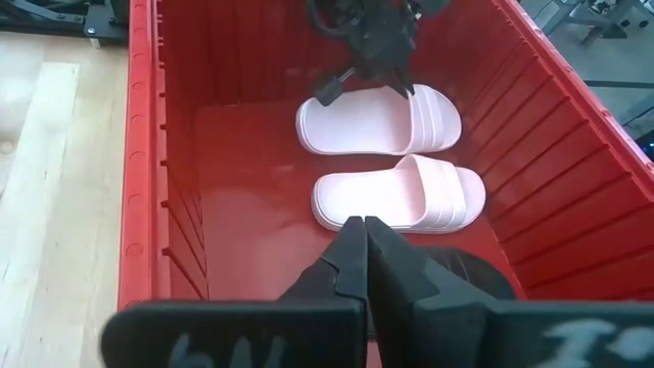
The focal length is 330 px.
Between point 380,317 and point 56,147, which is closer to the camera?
point 380,317

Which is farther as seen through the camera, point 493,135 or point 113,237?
point 493,135

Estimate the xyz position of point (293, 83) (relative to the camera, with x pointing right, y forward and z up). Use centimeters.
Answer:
(-4.9, 50.4, 15.1)

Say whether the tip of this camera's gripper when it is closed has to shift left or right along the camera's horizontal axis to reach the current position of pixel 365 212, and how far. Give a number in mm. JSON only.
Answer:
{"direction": "right", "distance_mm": 40}

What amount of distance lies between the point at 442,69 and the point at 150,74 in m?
0.437

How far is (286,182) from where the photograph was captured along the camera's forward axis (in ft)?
1.516

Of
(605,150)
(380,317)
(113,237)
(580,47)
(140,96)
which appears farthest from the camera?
(580,47)

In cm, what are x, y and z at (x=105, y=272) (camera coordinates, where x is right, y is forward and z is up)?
(-24.0, 36.0, -9.7)

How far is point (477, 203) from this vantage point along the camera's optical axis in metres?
0.464

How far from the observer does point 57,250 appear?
14.10 inches

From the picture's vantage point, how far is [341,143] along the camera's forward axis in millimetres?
452

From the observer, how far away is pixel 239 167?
45.8cm

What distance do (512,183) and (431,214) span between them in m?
0.121

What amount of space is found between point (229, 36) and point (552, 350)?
45.0cm

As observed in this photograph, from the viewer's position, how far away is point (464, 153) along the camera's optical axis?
0.523m

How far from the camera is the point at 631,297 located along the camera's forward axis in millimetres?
322

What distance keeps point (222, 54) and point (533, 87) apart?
38.9 cm

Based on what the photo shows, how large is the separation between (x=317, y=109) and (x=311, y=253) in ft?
0.605

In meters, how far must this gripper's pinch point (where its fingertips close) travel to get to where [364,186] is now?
0.341

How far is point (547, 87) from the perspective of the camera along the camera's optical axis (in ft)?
1.242

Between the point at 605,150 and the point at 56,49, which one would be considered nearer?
the point at 605,150

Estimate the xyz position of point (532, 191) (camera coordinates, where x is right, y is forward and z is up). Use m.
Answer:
(0.259, 0.414, -0.010)

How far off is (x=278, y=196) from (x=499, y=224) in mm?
313

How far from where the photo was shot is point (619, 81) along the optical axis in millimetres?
2895

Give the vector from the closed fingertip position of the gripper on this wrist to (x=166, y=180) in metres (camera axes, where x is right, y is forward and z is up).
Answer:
(-0.118, 0.114, 0.020)

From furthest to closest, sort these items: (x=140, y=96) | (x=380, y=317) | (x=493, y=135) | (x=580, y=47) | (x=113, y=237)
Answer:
(x=580, y=47), (x=493, y=135), (x=113, y=237), (x=140, y=96), (x=380, y=317)

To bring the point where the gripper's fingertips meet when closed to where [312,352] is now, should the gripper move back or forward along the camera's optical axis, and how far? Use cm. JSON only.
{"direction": "back", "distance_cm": 7.2}
